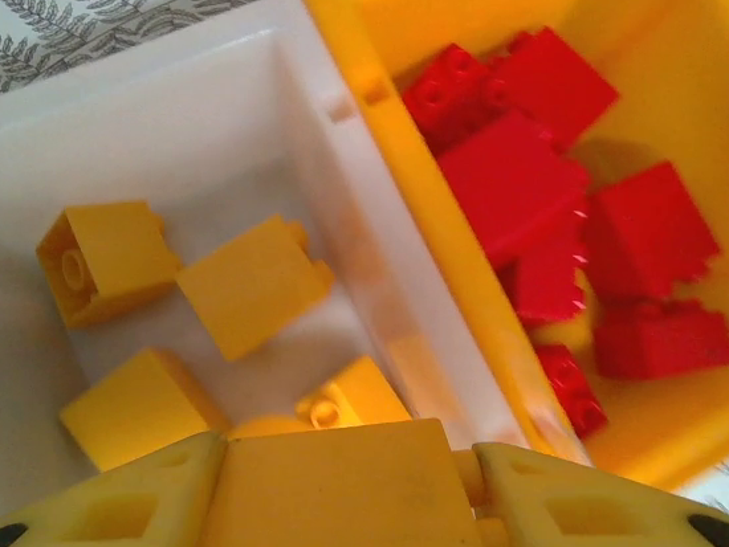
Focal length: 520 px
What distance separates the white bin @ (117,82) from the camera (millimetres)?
120 millimetres from the camera.
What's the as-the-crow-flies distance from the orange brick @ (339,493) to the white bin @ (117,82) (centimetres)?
They're about 10.6 centimetres apart.
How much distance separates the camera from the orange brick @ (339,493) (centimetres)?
Roughly 6.9 centimetres.
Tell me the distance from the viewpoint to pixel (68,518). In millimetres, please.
Somewhere near 63 millimetres.
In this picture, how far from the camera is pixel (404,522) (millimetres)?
64 millimetres, roughly.
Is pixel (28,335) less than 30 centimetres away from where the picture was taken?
yes
